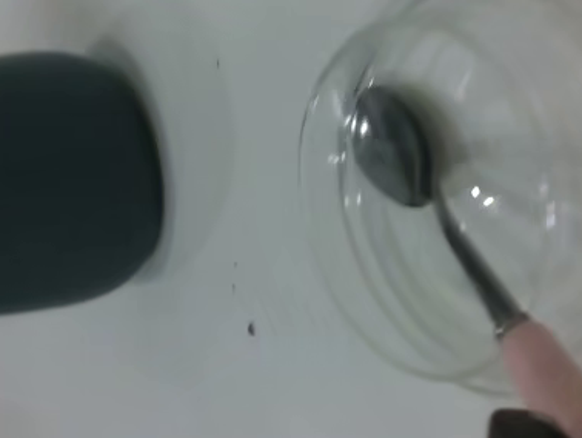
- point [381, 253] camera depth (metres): 0.242
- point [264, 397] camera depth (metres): 0.304
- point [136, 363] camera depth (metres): 0.386
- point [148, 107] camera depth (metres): 0.333
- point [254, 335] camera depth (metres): 0.302
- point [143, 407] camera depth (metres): 0.389
